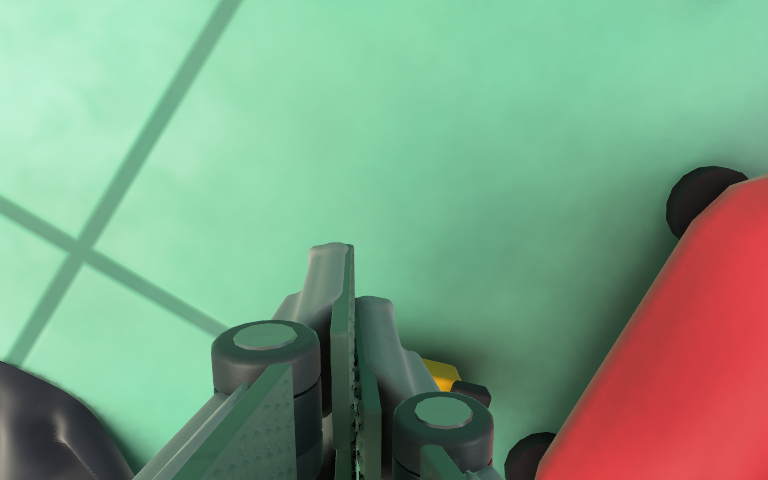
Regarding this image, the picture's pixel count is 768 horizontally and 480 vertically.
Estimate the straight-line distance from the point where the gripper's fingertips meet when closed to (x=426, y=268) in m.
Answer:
0.099

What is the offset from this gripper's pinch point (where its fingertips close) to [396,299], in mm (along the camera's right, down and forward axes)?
(14, -9, 95)

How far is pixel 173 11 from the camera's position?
0.234 m

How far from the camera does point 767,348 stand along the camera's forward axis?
19.7cm

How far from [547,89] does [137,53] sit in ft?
0.532

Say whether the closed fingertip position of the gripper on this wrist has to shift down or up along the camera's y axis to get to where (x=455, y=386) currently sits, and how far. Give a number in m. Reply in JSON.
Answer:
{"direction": "down", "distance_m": 0.024}

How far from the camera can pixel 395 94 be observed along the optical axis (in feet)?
0.810

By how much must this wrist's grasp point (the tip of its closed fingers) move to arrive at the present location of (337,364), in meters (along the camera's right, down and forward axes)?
(-0.001, -0.011, -0.052)

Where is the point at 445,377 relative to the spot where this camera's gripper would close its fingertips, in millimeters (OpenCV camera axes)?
(34, 21, 79)

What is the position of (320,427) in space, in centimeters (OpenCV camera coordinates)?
(-1.2, 3.6, 11.7)

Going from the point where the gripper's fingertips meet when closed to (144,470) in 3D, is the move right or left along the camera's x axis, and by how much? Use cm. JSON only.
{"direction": "left", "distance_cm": 2.5}

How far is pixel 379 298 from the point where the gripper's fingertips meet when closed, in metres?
0.023

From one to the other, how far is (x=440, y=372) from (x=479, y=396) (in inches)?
0.74

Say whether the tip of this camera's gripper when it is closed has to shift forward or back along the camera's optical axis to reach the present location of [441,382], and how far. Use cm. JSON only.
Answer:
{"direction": "forward", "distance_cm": 7.7}

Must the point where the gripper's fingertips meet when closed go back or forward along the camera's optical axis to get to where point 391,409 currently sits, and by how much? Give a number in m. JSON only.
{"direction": "back", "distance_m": 0.037}

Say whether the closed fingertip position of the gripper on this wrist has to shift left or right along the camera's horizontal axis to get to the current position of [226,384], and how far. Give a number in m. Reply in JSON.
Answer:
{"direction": "left", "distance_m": 0.019}

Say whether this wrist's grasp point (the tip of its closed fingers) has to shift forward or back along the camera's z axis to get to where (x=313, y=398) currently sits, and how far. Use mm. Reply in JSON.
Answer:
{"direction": "back", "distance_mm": 59}

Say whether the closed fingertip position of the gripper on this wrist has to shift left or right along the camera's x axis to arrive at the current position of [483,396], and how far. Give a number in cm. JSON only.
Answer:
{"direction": "right", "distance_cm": 4.8}

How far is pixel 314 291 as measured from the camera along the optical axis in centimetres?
14.2
